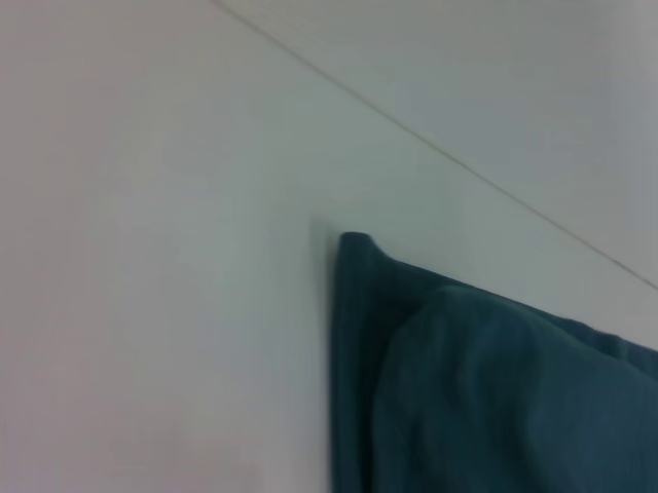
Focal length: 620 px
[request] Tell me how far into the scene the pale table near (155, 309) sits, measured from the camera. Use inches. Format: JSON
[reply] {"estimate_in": 8.2}
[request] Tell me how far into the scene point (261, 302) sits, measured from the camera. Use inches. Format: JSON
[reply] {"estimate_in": 9.2}
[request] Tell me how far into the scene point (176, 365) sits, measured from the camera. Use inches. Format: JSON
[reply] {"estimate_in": 8.0}
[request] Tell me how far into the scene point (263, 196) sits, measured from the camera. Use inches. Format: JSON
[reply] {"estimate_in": 10.1}
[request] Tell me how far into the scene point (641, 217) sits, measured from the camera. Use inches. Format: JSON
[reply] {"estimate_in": 18.0}
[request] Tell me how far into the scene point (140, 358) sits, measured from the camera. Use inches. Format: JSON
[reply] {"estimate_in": 7.8}
